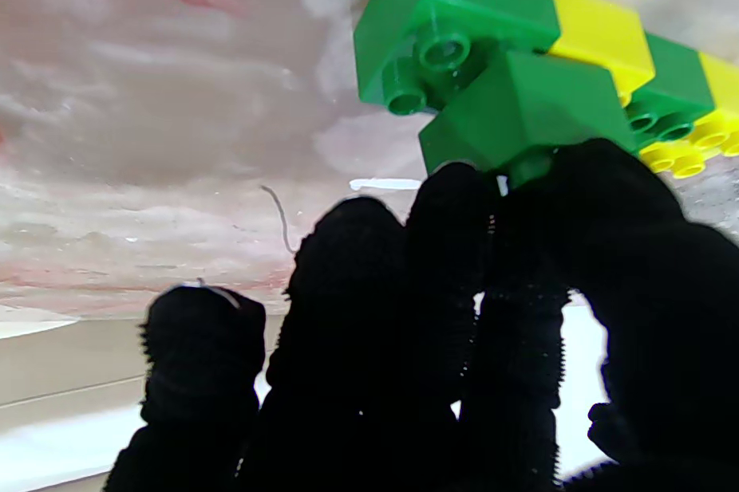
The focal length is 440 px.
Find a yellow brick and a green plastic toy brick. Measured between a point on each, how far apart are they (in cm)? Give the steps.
Yellow brick: pixel (729, 130), depth ≈ 12.4 cm
Green plastic toy brick: pixel (671, 100), depth ≈ 10.9 cm
Offset in the image plane ≈ 2.7 cm
Depth offset = 12.4 − 10.9 = 1.5 cm
Straight-line distance = √(offset in the image plane² + depth offset²) = √(2.7² + 1.5²) = 3.1 cm
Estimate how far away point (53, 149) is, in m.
0.141
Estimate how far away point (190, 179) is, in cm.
16.9
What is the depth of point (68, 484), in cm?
37.7
